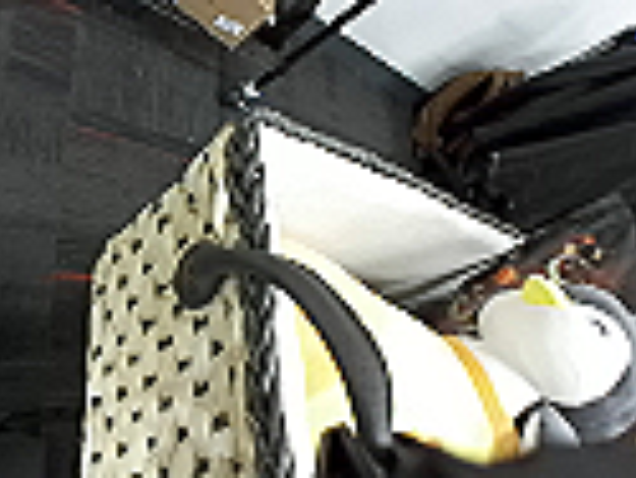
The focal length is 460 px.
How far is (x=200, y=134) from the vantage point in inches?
41.49

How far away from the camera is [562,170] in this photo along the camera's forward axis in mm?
1512

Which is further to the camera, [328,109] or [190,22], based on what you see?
[328,109]

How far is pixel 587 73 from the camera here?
1505 mm

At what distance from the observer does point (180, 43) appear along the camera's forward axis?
107.7cm

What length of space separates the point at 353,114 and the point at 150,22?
0.73 m

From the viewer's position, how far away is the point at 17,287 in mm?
694

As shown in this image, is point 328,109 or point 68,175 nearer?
point 68,175

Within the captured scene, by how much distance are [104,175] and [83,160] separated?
0.04 m

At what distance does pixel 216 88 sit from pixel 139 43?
0.21 meters

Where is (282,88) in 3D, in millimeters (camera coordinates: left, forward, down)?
(104, 1312, -429)

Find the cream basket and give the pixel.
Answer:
[175,373]

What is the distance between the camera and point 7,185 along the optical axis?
2.361 feet

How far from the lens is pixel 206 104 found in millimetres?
1090

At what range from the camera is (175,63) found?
1051 mm

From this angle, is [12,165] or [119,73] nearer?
[12,165]

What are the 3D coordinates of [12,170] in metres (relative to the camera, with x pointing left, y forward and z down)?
(0.520, 0.731, -0.118)

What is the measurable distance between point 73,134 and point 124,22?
317 mm
